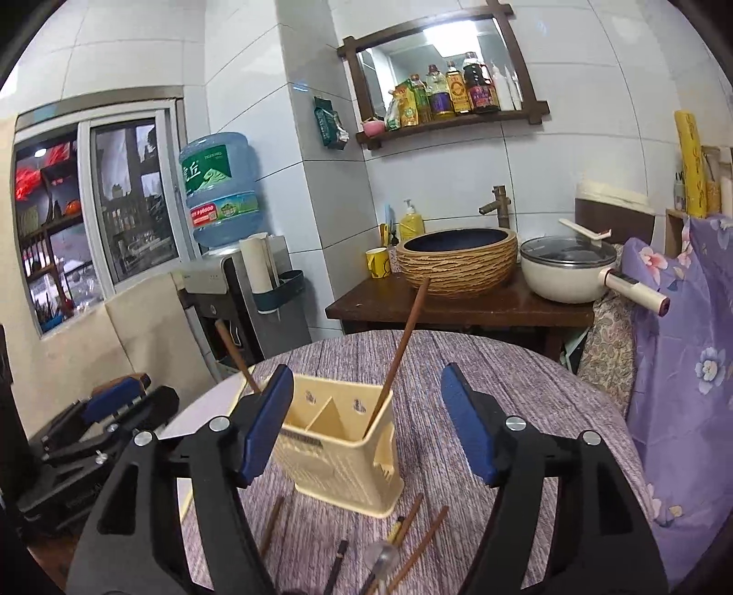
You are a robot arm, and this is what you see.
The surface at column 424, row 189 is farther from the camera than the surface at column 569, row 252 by 50.0 cm.
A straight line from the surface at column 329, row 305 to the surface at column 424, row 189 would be 58.6 cm long.
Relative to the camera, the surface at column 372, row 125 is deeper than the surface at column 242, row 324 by 12.8 cm.
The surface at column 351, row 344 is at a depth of 63.8 cm.
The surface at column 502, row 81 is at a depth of 67.2 cm.
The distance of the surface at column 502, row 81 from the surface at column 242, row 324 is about 119.2 cm.
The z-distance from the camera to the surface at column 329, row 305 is 98.5 cm.
